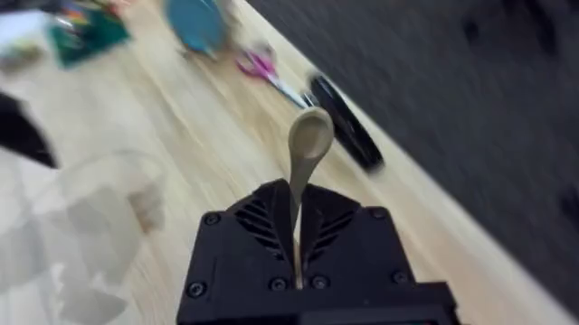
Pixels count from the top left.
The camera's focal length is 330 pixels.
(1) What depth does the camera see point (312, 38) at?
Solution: 1.89 m
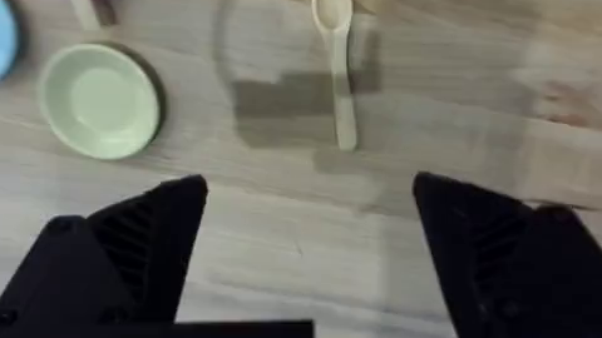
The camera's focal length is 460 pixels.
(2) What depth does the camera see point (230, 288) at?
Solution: 0.37 m
